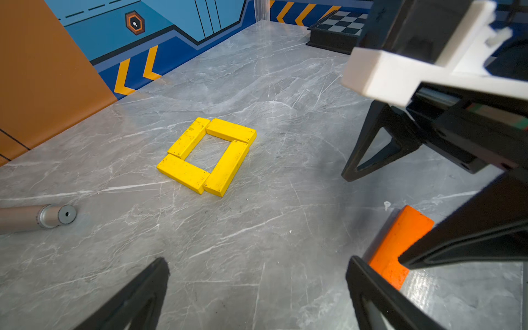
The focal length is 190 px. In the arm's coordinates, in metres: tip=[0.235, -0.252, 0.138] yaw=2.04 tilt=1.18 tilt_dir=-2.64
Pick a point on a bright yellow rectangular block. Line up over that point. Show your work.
Bright yellow rectangular block: at (219, 180)
Going straight down, the gripper lands at: (269, 298)
Gap right in the image ≈ -0.067 m
Gap up in the image ≈ 0.131 m
Image right, in the arm's axes = (cos(yaw), sin(yaw)) = (cos(2.04), sin(2.04)) = (-0.452, 0.892)
Image up, in the arm's axes = (-sin(yaw), cos(yaw)) = (-0.892, -0.452)
Move = gap right × image right + gap up × image up = -0.067 × (-0.452, 0.892) + 0.131 × (-0.892, -0.452) = (-0.087, -0.119) m
New position = tip + move = (0.235, -0.252) + (-0.087, -0.119) = (0.148, -0.371) m
Length of the move = √((-0.087)² + (-0.119)²) = 0.147 m
Lined up to begin with (within 0.02 m)? 0.147 ≥ 0.02, so no
